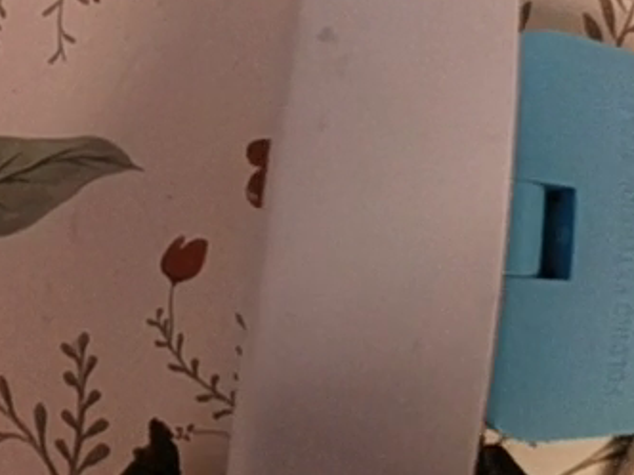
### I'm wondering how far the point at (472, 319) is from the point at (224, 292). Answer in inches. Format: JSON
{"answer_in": 2.0}

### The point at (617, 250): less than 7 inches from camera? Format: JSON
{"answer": true}

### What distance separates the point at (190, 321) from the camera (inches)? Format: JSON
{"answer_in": 4.2}

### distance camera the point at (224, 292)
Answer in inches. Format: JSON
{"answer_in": 4.3}

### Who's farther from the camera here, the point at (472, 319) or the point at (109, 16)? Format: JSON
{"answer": "point at (109, 16)"}

